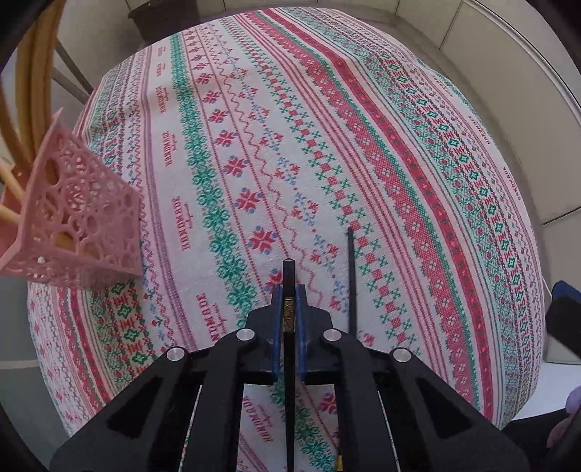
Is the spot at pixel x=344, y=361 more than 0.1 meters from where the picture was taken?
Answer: No.
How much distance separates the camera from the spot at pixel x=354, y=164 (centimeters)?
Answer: 14.7 centimeters.
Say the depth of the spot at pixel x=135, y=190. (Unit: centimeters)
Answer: 14.1 centimeters.
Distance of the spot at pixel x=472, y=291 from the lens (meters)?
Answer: 0.126 meters.
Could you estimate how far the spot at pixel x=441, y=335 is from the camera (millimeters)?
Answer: 119 millimeters.
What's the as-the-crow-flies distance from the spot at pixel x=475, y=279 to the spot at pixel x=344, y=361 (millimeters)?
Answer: 144 millimeters.
